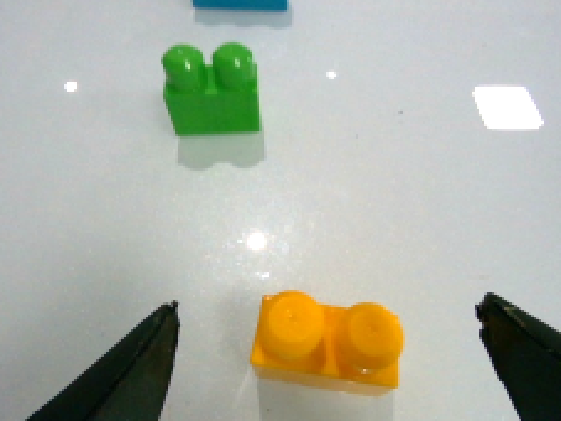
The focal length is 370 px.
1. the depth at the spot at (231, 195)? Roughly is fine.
254 mm
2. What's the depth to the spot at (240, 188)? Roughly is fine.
256 mm
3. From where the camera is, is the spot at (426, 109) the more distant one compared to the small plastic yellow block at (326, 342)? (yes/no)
Yes
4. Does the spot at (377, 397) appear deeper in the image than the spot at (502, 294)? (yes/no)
No
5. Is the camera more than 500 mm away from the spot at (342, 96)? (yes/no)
No
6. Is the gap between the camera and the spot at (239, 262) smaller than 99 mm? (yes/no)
No
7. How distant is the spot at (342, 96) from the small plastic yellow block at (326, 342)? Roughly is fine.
217 mm
